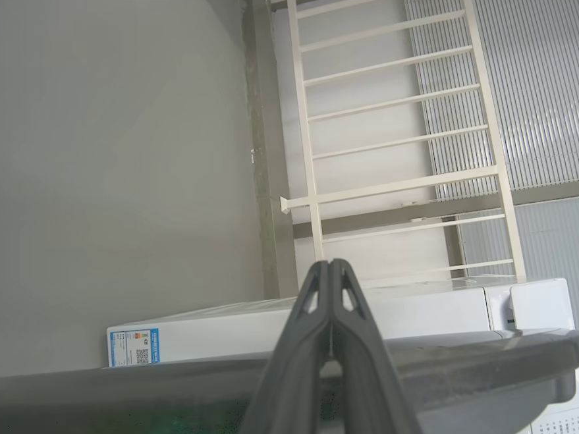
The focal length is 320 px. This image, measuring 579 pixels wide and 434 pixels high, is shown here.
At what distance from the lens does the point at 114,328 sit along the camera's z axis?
2.127ft

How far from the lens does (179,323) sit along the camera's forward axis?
60.4 centimetres

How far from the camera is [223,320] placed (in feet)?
1.88

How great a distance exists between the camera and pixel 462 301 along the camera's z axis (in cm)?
43.0

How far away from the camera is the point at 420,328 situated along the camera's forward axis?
1.487 ft
